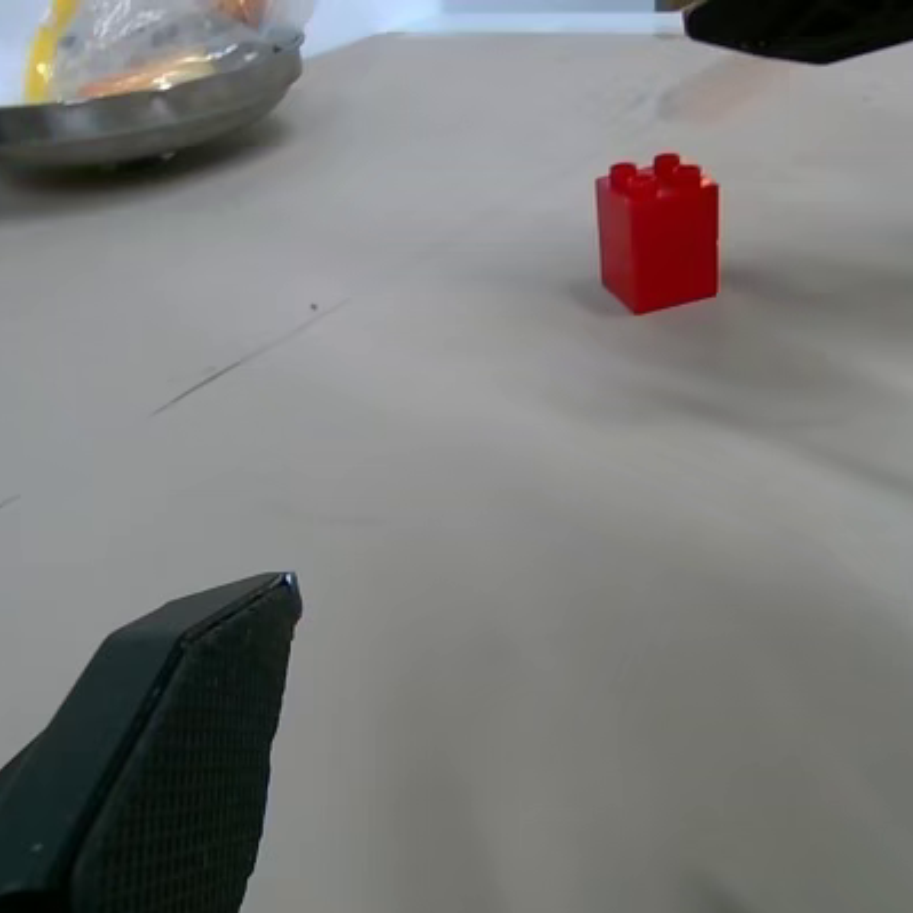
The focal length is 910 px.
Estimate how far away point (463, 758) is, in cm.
15.6
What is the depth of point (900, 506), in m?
0.20
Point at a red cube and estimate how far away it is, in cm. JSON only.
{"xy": [657, 229], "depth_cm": 27.2}
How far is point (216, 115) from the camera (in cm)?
44.9
